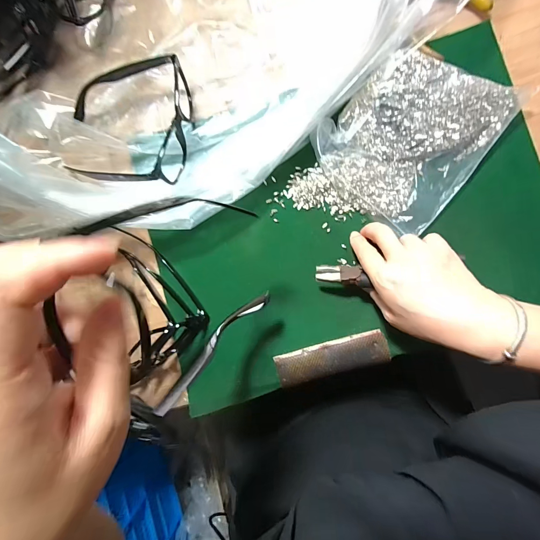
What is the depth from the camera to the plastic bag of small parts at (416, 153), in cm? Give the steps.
Opposite edges: (460, 68), (349, 202)
Actual span parallel to the image plane: about 17.8 cm
Apparent span = sqrt((460 - 349)^2 + (202 - 68)^2) = 174 px
Focal length: about 300 px
Distance from the camera = focal length * actual span / apparent span = 300 * 17.8 / 174 = 30.7 cm
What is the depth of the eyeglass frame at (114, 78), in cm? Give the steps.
Opposite edges: (171, 53), (171, 185)
Actual span parallel to the image plane: about 14.5 cm
Apparent span = 185 - 53 = 132 px
Distance from the camera = focal length * actual span / apparent span = 300 * 14.5 / 132 = 33.0 cm
